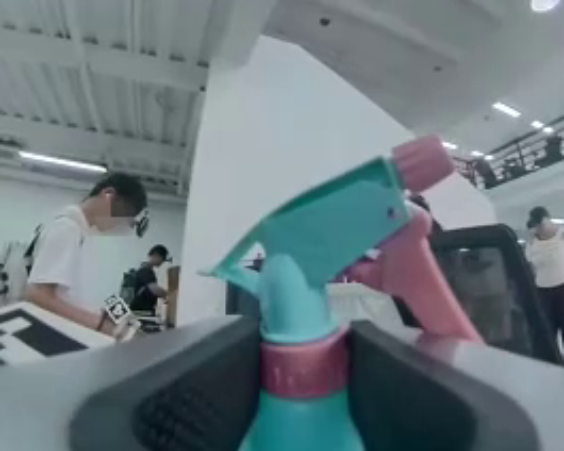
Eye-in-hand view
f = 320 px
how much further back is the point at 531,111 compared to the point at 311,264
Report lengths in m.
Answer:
Approximately 4.50 m
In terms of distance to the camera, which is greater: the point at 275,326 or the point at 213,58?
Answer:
The point at 213,58
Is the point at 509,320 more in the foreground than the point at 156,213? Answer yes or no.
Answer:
Yes
